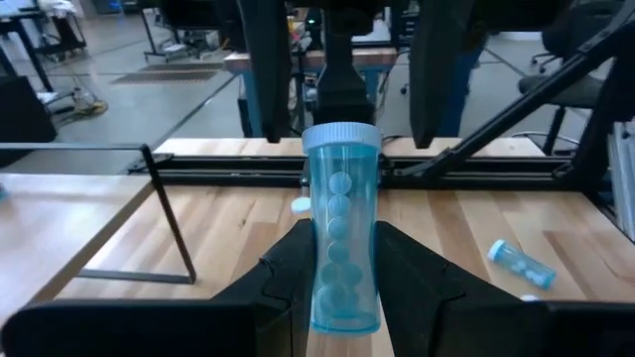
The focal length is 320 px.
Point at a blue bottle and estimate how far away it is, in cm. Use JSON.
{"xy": [340, 144], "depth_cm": 10.8}
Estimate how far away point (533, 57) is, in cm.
383.2
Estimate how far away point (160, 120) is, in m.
3.066
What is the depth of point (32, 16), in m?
3.553
